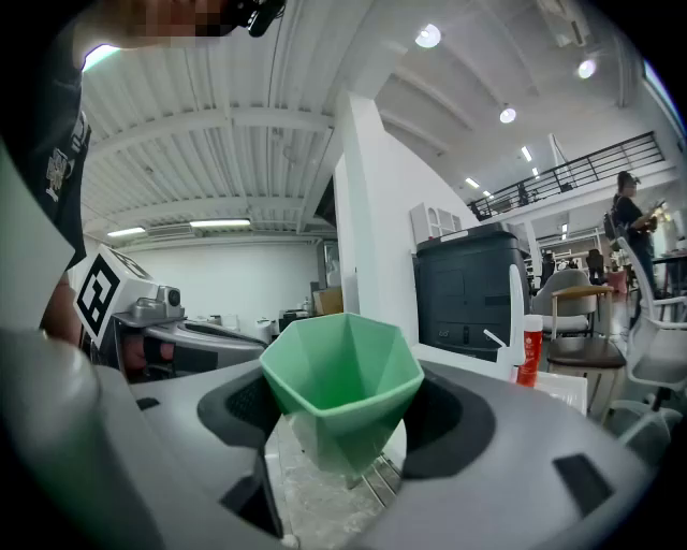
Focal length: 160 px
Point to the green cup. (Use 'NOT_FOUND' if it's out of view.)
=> column 341, row 385
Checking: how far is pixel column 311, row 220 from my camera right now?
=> About 3.38 m
